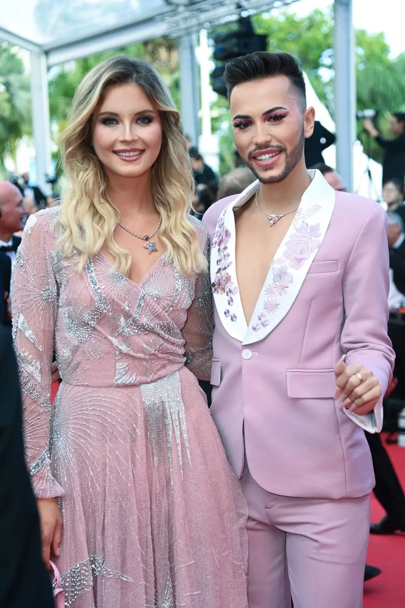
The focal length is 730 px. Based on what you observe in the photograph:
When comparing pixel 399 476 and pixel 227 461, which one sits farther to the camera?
pixel 399 476

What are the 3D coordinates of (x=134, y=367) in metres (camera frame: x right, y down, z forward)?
(-0.17, 0.16, 1.89)

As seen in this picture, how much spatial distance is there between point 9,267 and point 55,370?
88.3 inches

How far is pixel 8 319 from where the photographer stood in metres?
3.89

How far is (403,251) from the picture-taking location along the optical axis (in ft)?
19.6

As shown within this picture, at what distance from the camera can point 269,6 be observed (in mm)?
9172

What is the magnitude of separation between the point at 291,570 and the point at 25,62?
55.1ft

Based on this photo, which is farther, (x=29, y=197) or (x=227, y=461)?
(x=29, y=197)

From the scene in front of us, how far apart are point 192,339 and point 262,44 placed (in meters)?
6.74

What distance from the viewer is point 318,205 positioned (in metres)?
1.96

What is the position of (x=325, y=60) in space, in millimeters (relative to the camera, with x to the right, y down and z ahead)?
(2521, -4994, 15008)

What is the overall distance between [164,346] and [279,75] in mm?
803

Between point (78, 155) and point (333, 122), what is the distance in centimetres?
767

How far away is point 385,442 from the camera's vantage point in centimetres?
559

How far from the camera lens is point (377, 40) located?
14523 mm

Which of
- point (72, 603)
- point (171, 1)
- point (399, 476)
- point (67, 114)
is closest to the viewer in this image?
point (72, 603)

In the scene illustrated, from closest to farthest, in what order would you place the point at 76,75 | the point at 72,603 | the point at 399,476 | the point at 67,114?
the point at 72,603 → the point at 67,114 → the point at 399,476 → the point at 76,75

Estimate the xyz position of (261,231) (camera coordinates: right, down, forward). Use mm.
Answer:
(166, -205, 2062)

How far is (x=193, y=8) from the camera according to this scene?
33.6 ft

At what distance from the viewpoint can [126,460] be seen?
1823mm

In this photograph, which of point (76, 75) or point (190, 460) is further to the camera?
point (76, 75)

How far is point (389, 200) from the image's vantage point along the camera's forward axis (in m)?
7.59

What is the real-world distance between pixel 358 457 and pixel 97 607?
76 cm
